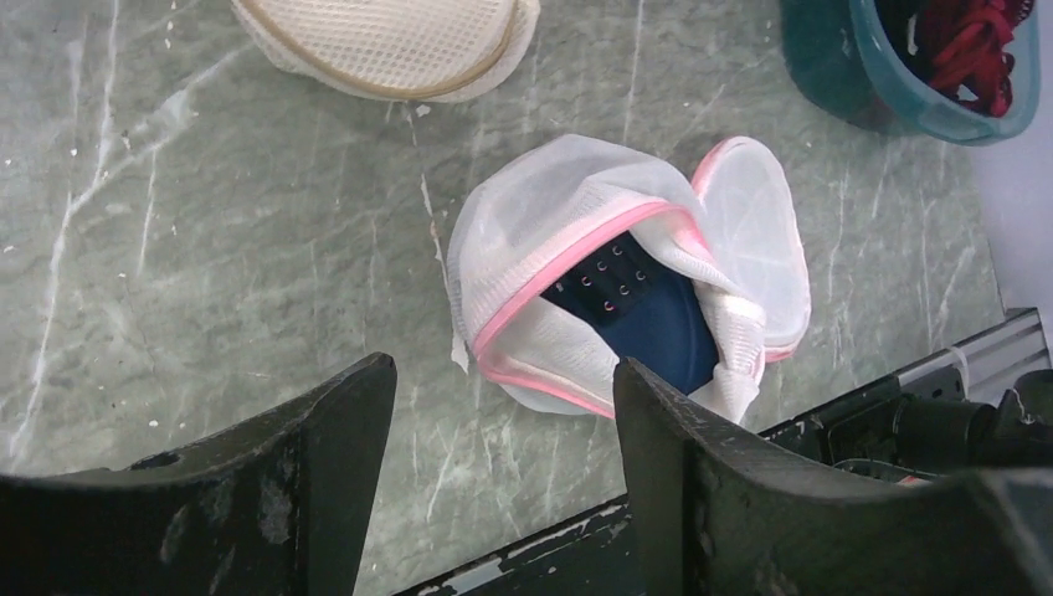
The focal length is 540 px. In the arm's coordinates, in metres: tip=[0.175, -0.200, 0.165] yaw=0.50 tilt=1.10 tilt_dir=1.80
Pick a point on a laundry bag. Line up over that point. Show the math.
Laundry bag: pixel (432, 50)
Spot straight below the gripper: (383, 370)
Offset right in the image ~ 0.009 m
Offset up in the image ~ 0.162 m
Image right, in the arm's axes = (cos(yaw), sin(yaw)) = (cos(0.50), sin(0.50)) = (0.878, 0.479)
Image up, in the arm's axes = (-sin(yaw), cos(yaw)) = (-0.479, 0.878)
Move = offset right * image right + offset up * image up = 0.009 * (0.878, 0.479) + 0.162 * (-0.479, 0.878) = (-0.070, 0.147) m
Goal = tip + move = (0.175, -0.200) + (-0.070, 0.147) = (0.105, -0.053) m
Length of the move = sqrt((-0.070)**2 + 0.147**2) = 0.163 m
Lined up before moving (within 0.02 m)? 0.163 >= 0.02, so no
